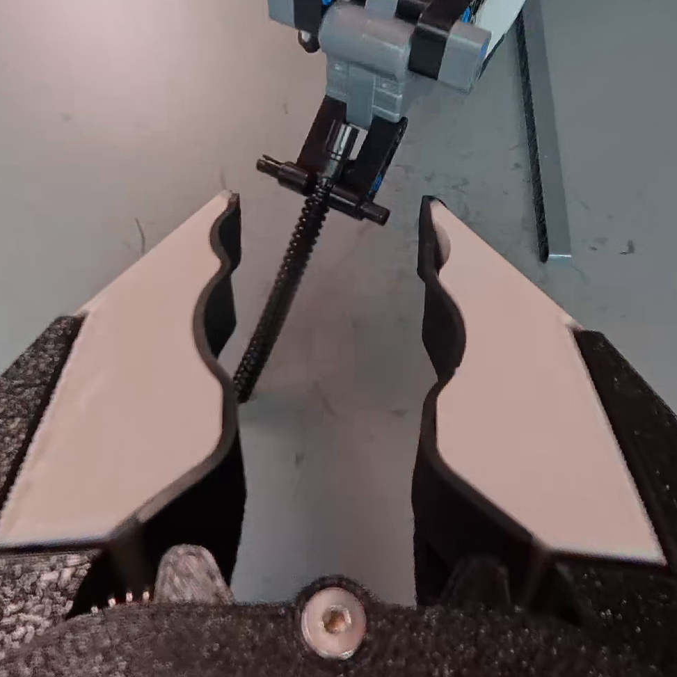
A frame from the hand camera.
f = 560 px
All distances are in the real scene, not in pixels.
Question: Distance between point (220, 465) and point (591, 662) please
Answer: 1.7 inches

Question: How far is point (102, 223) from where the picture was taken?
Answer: 7.4 inches

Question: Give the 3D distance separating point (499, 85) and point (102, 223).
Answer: 6.3 inches

